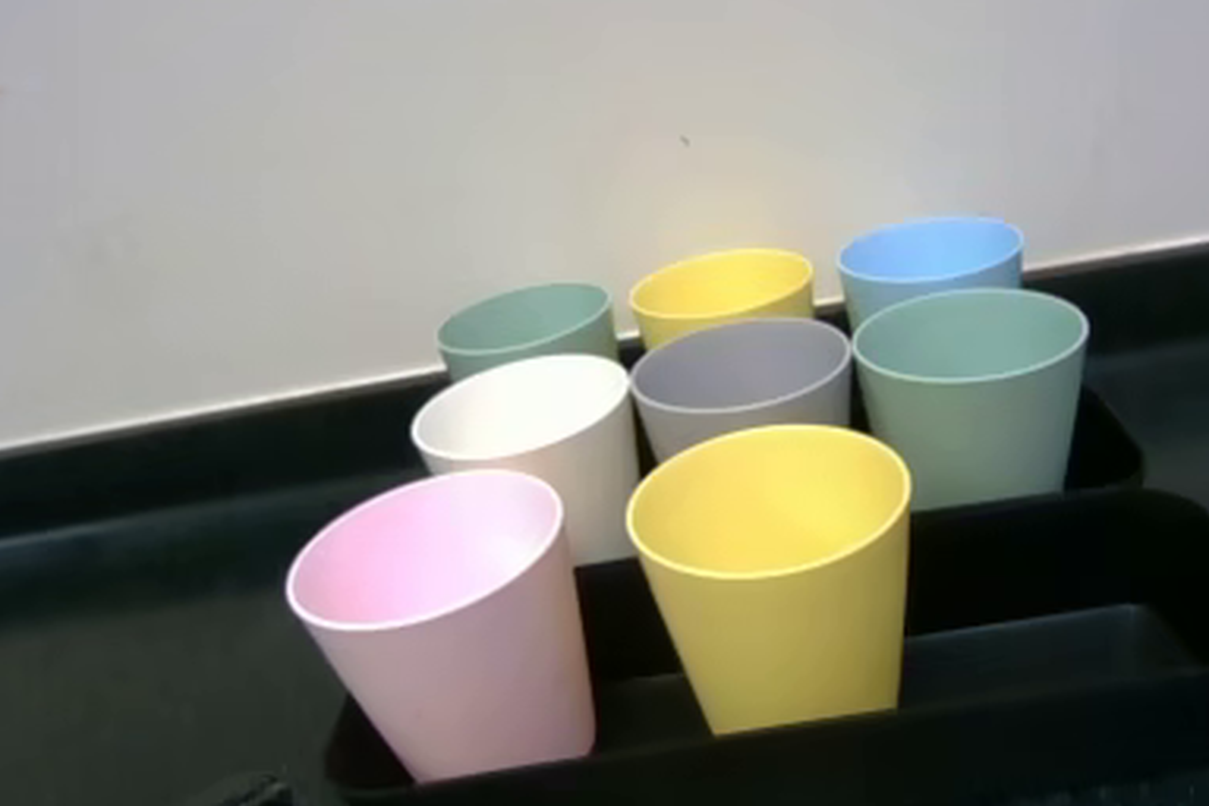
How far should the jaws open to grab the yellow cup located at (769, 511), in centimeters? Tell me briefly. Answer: Close to 6.7 cm.
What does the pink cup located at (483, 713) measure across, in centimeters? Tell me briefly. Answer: It measures about 6.9 cm.
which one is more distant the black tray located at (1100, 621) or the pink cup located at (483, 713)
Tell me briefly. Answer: The more distant is the black tray.
